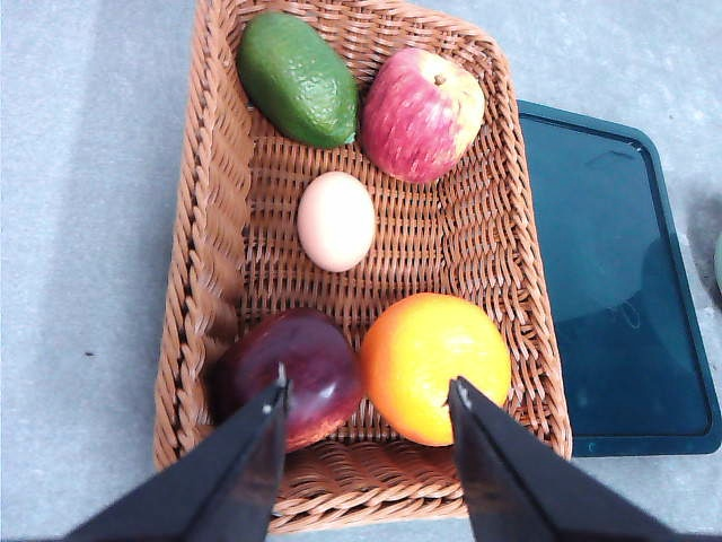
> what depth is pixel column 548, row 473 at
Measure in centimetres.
8.3 cm
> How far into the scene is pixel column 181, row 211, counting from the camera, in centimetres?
23.2 cm
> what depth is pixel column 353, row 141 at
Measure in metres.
0.340 m
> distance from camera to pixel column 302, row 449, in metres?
0.259 m
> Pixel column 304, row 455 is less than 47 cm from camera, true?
Yes
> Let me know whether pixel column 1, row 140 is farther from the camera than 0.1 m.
Yes
